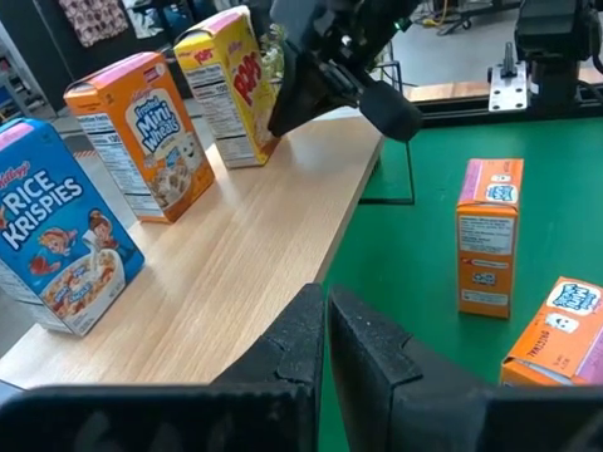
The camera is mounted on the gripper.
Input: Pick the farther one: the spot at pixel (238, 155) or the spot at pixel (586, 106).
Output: the spot at pixel (586, 106)
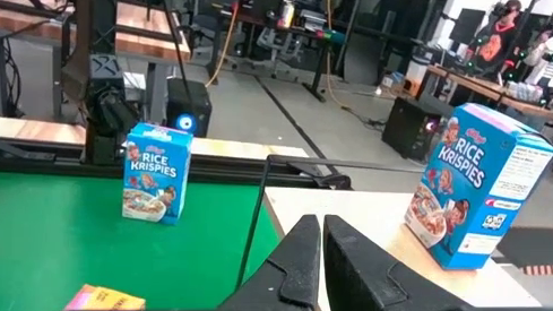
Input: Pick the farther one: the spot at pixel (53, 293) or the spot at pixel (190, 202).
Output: the spot at pixel (190, 202)
